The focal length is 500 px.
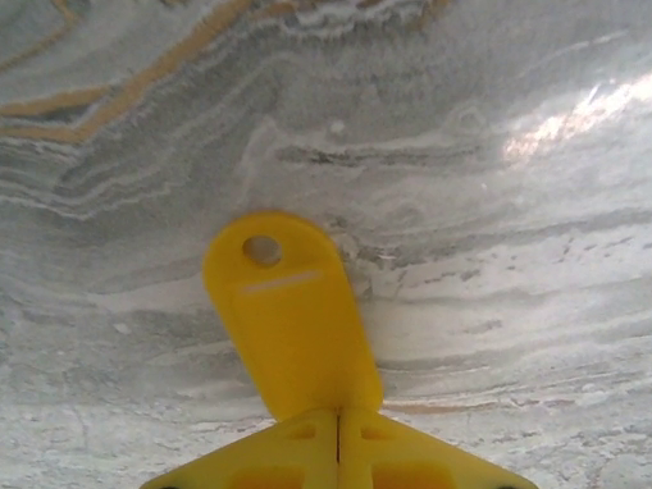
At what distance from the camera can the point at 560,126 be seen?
0.065 meters

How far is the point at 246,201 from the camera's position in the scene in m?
0.073

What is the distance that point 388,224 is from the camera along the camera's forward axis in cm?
7.5

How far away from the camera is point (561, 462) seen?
11.0 cm

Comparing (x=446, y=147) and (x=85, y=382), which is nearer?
(x=446, y=147)

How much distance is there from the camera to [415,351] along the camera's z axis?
9.0 cm

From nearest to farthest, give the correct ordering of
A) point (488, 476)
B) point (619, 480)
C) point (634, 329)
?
point (488, 476) < point (634, 329) < point (619, 480)

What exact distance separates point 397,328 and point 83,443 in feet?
0.249

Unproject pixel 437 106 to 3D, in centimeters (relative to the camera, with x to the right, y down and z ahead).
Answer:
(1.4, -1.8, 6.4)

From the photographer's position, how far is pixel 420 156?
69 mm

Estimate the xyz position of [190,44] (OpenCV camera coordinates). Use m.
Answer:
(-0.016, -0.024, 0.061)

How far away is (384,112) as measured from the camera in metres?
0.065

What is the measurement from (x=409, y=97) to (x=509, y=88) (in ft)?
0.041

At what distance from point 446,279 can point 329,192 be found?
0.96 inches

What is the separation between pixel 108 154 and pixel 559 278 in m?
0.071

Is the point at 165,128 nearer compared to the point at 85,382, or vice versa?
the point at 165,128

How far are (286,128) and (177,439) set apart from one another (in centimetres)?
7.6

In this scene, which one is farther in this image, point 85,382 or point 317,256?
point 85,382

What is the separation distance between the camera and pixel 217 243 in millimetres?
77

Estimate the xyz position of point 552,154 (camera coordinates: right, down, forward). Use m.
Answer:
(0.031, -0.012, 0.068)

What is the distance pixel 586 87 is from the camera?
6.2cm

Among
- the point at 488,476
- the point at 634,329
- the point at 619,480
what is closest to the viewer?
the point at 488,476
